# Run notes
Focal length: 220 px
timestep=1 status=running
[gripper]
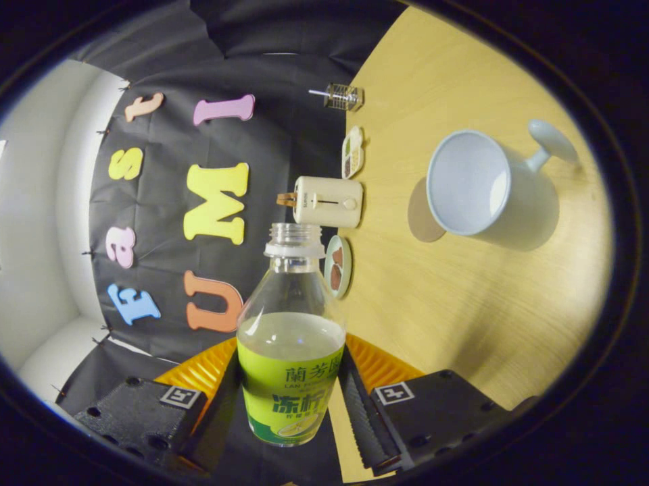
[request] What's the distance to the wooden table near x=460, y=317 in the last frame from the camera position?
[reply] Depth: 19.4 centimeters.
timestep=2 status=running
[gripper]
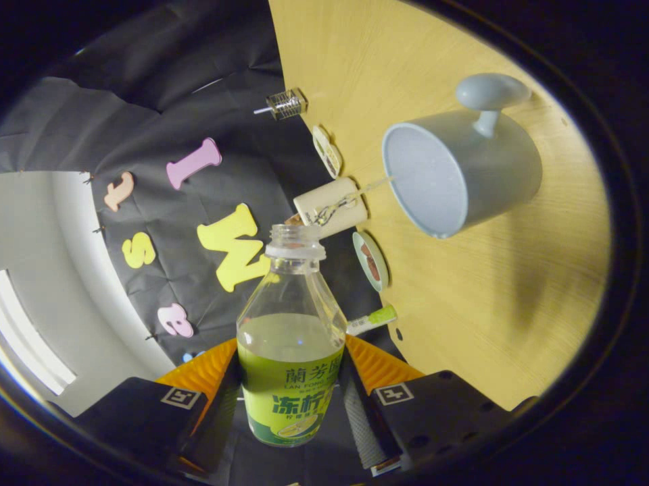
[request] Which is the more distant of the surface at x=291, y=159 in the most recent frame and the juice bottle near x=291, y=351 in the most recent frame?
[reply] The surface at x=291, y=159 in the most recent frame is the more distant one.
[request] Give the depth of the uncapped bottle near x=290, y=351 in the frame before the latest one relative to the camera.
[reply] Looks like 8.7 centimeters.
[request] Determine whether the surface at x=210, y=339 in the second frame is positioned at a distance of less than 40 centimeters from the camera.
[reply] no
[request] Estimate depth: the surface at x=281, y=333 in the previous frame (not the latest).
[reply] Close to 9.0 centimeters.
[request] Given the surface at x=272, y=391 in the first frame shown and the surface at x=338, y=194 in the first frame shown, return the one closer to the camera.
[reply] The surface at x=272, y=391 in the first frame shown.
